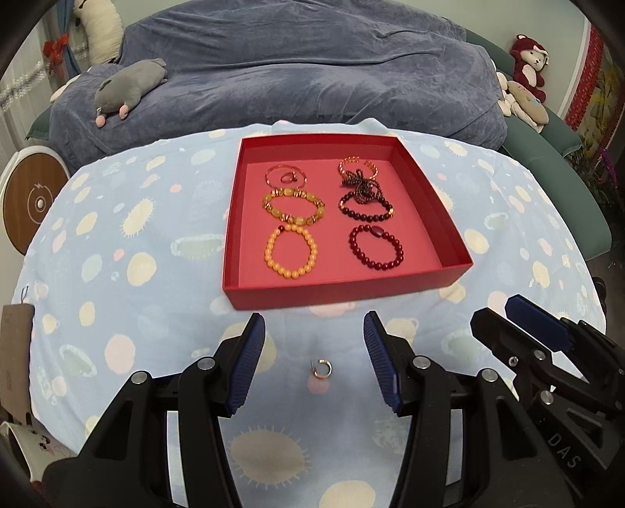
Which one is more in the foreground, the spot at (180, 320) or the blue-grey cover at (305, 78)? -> the spot at (180, 320)
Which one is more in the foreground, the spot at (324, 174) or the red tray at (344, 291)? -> the red tray at (344, 291)
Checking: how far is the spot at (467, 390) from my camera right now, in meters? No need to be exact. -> 0.06 meters
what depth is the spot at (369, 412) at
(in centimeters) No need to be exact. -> 18 centimeters
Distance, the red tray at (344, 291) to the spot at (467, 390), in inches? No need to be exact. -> 6 inches
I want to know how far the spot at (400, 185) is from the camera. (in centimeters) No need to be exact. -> 34 centimeters
